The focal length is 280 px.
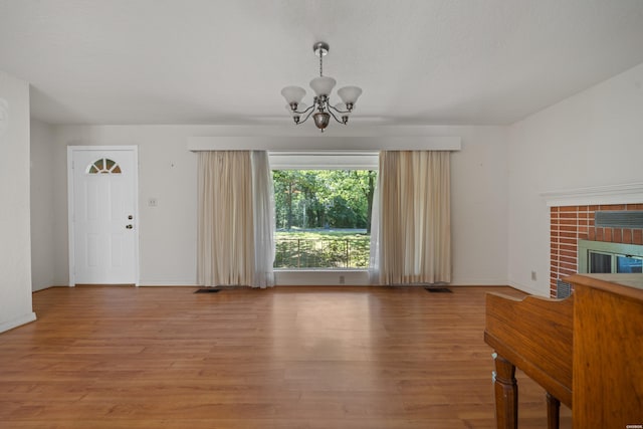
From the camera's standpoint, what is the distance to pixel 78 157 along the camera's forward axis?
4258mm

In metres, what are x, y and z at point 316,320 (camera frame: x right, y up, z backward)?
(-0.05, -1.12, -2.93)

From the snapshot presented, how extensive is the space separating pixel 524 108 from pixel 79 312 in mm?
5885

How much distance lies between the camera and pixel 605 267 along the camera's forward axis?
270 cm

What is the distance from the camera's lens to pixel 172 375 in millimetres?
1951

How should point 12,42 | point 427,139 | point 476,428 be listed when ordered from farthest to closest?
point 427,139, point 12,42, point 476,428

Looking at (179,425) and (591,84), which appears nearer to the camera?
(179,425)

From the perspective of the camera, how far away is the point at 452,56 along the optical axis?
236cm

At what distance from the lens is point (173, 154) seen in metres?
4.27

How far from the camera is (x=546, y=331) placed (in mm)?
849

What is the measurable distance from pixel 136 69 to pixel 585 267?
16.0ft

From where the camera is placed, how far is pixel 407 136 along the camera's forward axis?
4.18m

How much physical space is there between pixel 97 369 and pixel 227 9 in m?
2.69

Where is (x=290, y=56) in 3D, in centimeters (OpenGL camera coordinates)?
(-26, 135, -238)

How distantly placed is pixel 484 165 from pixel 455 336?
283 centimetres

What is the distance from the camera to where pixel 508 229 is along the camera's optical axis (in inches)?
167

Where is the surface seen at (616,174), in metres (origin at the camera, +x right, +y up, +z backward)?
(2.83, 0.39, -2.67)

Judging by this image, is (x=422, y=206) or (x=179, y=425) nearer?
(x=179, y=425)

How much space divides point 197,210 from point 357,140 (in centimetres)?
265

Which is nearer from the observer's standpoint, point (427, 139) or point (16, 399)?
point (16, 399)

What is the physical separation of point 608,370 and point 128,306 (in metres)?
4.13

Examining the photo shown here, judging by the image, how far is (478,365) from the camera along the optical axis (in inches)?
81.3

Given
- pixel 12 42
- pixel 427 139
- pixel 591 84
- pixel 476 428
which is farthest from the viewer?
pixel 427 139
